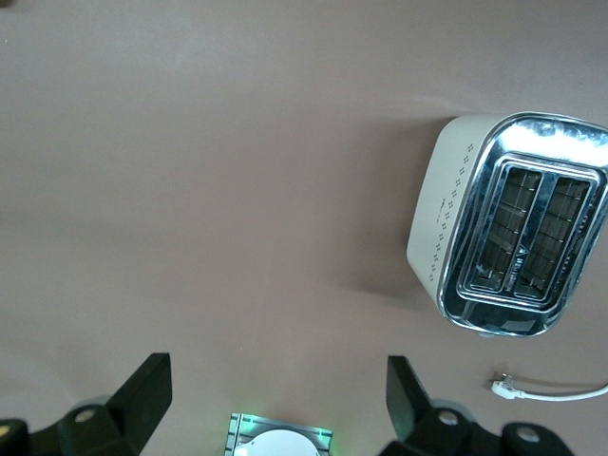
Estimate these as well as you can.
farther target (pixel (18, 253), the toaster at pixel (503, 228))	pixel (18, 253)
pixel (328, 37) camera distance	20.1 inches
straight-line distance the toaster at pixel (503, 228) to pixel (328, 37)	13.5 inches
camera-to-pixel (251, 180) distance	22.4 inches
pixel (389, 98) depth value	20.9 inches
